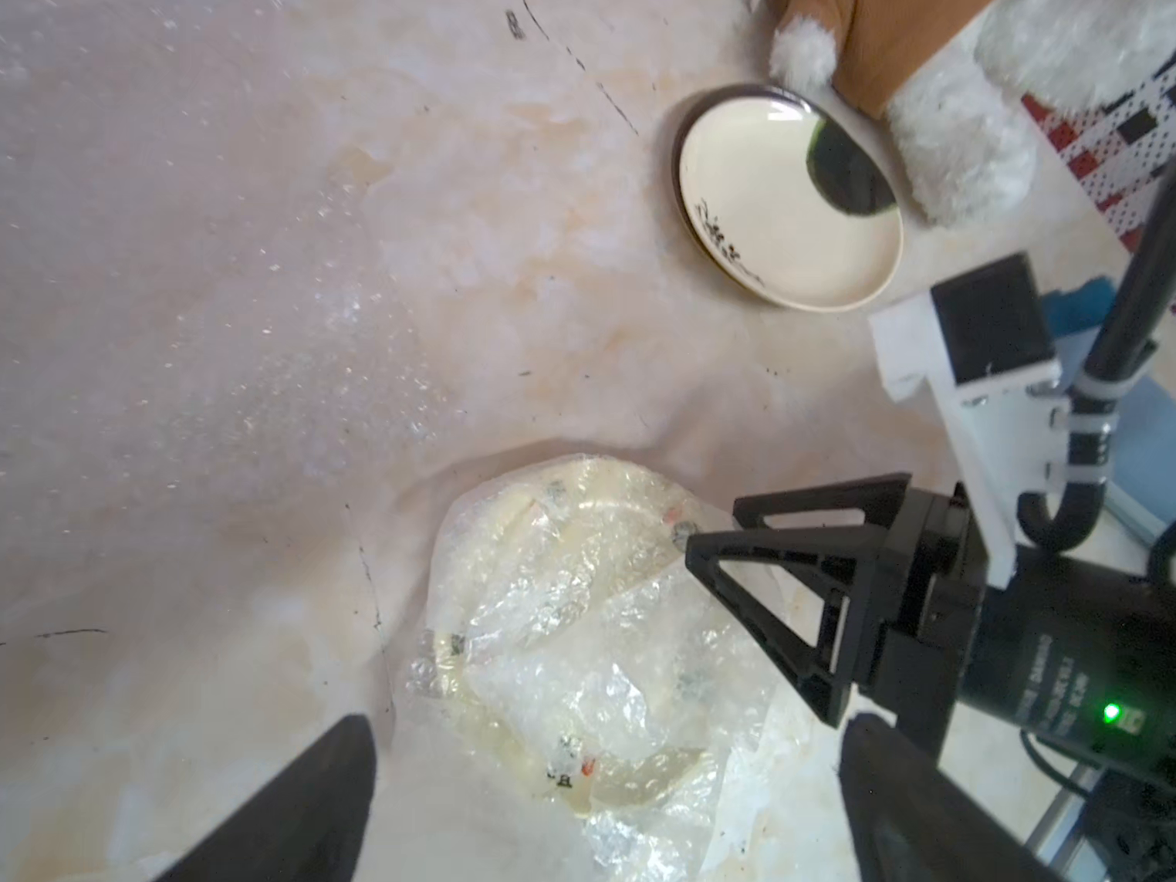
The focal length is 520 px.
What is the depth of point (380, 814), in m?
0.22
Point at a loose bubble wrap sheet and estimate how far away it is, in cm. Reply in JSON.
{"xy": [140, 312], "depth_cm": 24.3}
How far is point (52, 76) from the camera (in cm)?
25.7
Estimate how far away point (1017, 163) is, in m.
0.32
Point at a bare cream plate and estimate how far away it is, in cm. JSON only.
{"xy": [772, 217], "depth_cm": 33.9}
